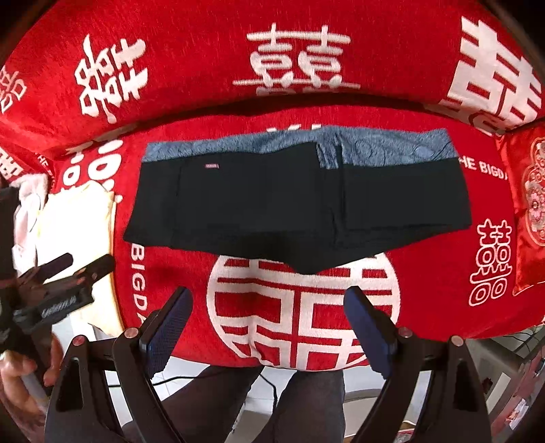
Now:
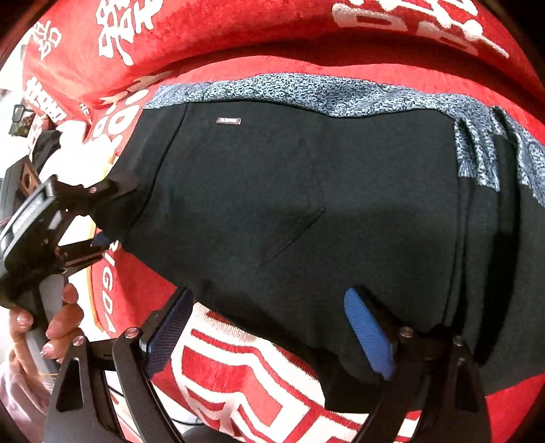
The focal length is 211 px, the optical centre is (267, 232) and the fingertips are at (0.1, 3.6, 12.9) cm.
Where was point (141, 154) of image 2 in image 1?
[158, 193]
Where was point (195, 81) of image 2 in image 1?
[177, 140]
